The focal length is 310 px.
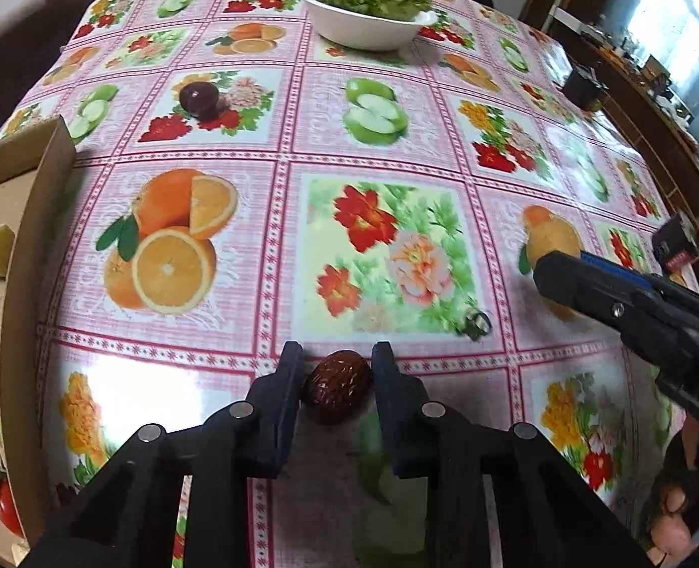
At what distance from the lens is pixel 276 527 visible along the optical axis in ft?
0.312

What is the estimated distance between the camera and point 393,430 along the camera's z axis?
7.7 cm

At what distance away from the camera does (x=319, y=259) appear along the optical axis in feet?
0.489

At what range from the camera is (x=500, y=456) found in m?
0.066

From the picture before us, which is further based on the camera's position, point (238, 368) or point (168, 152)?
point (168, 152)

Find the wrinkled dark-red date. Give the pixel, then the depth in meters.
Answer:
(335, 387), 0.113 meters

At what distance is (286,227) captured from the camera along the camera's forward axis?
152mm

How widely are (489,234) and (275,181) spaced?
0.131 meters

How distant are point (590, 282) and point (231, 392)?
0.471 feet

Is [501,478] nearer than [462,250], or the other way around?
[501,478]

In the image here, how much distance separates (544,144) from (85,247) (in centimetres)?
37.9

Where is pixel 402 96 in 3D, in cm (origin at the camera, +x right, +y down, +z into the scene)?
(4.5, -15.4, 22.0)

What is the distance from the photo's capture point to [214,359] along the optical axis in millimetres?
121

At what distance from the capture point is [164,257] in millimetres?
134

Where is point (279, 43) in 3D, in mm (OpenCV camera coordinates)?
(-67, -239, 235)

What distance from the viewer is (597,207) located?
0.219m

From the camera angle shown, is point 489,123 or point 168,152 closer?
point 168,152

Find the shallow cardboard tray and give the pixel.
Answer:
(40,221)

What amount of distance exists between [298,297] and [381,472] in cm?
8.6
